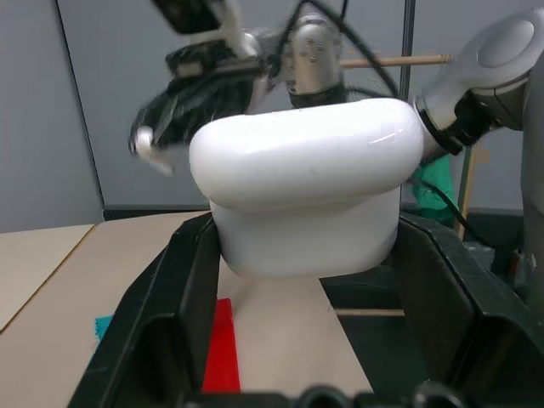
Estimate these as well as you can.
I'm trying to figure out if the spot at pixel (434, 255) or the spot at pixel (339, 339) is closer to the camera. Which?
(A) the spot at pixel (339, 339)
(B) the spot at pixel (434, 255)
(B)
Range to the spot at pixel (255, 145)?
(A) 0.069m
(B) 0.179m
(C) 0.111m
(D) 0.043m
(A)
Is the gap between the camera and the spot at pixel (465, 354) smaller than 0.1m?
(A) No
(B) Yes
(B)
I'd like the distance from the camera to the spot at pixel (445, 268).
(A) 0.126m
(B) 0.067m
(B)
